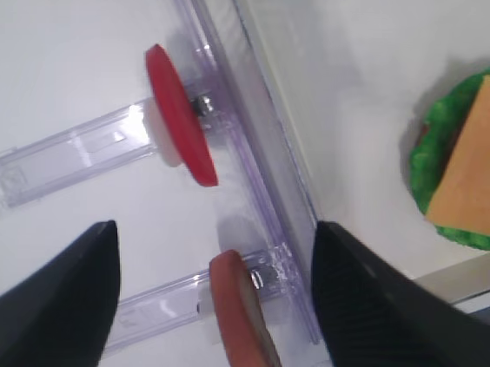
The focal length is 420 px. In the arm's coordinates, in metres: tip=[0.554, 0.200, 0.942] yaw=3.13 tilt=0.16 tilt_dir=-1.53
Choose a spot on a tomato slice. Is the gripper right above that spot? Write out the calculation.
Tomato slice: pixel (182, 124)
Where the gripper would land: (214, 156)
Error right in the image ≈ -0.014 m
Error up in the image ≈ 0.020 m
Image right, in the arm's axes = (cos(yaw), sin(yaw)) = (cos(3.13), sin(3.13)) = (-1.000, 0.012)
Image up, in the arm's axes = (-sin(yaw), cos(yaw)) = (-0.012, -1.000)
Move = error right × image right + error up × image up = -0.014 × (-1.000, 0.012) + 0.020 × (-0.012, -1.000) = (0.014, -0.020) m
Goal = tip + move = (0.554, 0.200) + (0.014, -0.020) = (0.568, 0.180) m
Length of the move = √(0.014² + (-0.020)²) = 0.024 m
Lined up (within 0.02 m)? 0.024 ≥ 0.02, so no
